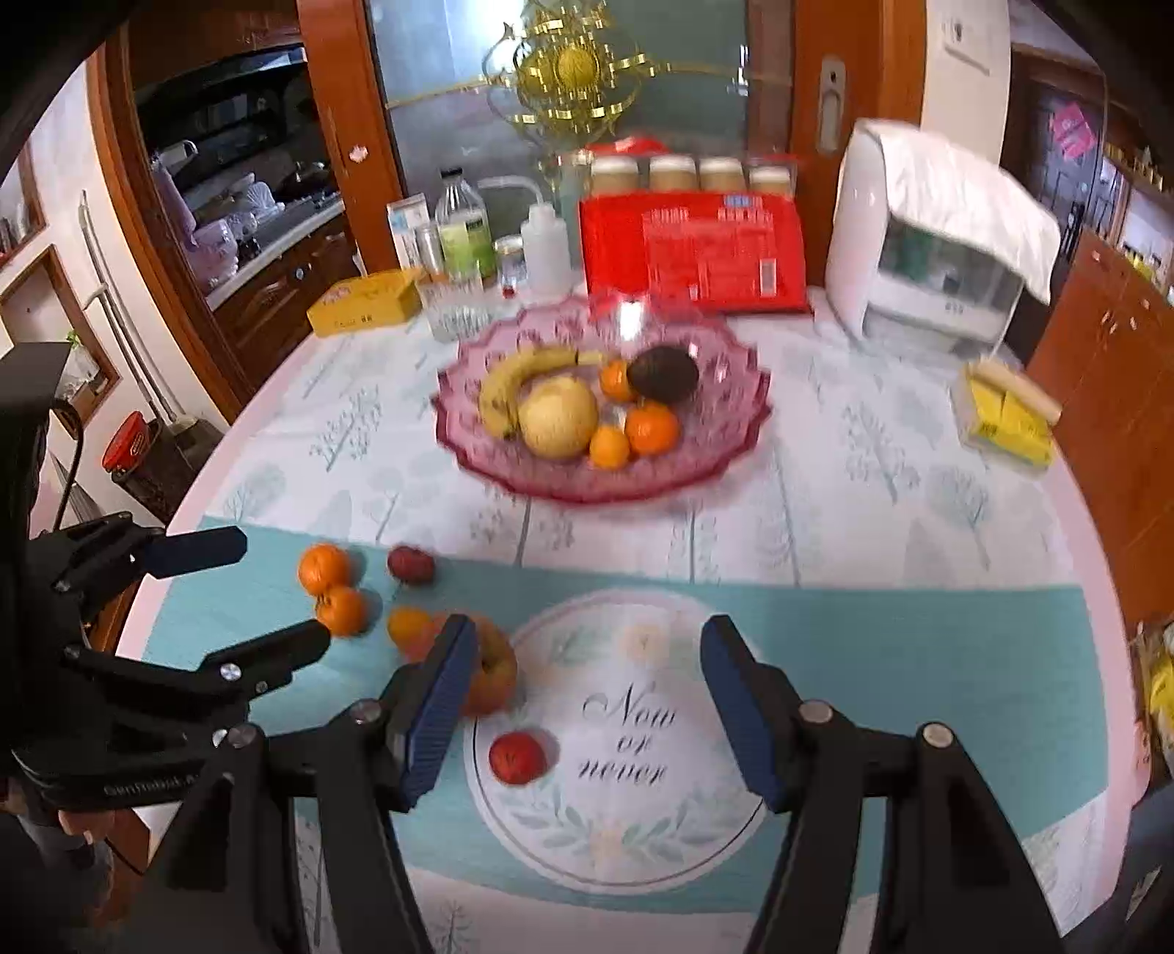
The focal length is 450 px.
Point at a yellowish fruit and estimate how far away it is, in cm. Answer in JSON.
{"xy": [560, 412], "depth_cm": 33.9}
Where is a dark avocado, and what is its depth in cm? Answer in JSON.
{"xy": [662, 372], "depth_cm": 34.2}
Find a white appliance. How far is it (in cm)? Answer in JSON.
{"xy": [902, 263], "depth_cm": 35.9}
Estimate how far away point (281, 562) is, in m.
0.342
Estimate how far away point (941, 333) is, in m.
0.412
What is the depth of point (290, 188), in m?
1.230
